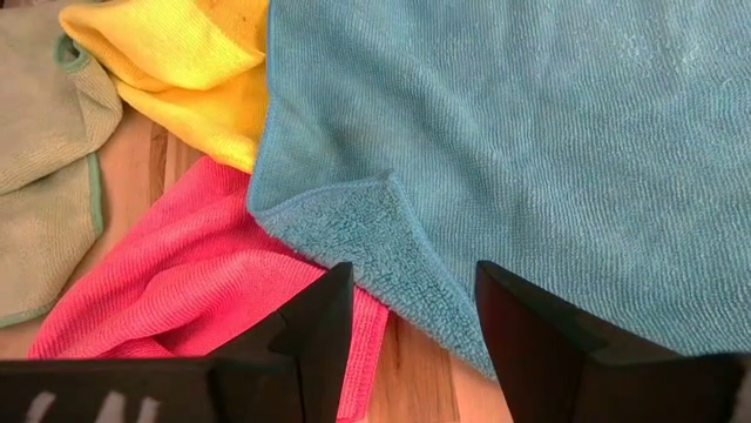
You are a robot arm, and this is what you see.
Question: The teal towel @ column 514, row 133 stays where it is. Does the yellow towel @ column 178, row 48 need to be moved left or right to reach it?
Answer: Right

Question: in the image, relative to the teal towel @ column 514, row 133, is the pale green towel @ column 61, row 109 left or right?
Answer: Left

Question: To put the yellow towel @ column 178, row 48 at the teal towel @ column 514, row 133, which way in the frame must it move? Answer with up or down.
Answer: Down

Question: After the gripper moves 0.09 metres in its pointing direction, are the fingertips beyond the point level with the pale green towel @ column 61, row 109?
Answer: No

